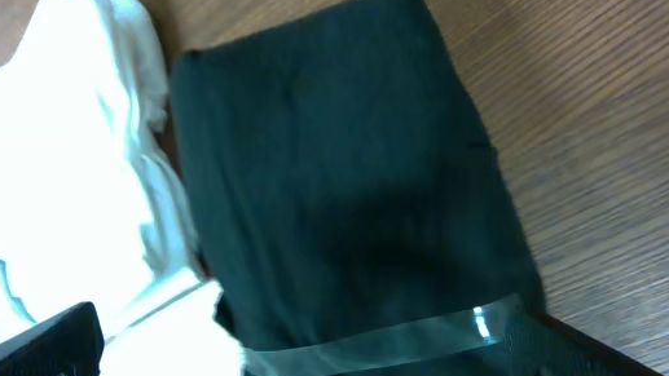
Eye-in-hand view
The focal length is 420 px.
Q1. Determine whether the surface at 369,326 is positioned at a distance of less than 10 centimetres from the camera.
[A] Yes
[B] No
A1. [B] No

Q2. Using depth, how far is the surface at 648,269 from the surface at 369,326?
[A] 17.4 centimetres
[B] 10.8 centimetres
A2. [B] 10.8 centimetres

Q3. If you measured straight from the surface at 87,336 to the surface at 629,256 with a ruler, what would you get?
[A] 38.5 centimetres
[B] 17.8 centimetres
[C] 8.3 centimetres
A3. [B] 17.8 centimetres

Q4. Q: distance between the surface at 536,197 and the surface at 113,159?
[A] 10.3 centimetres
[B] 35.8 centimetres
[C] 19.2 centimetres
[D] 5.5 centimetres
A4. [C] 19.2 centimetres

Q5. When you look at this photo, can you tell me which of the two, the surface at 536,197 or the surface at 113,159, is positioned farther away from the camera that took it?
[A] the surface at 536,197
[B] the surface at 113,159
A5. [B] the surface at 113,159

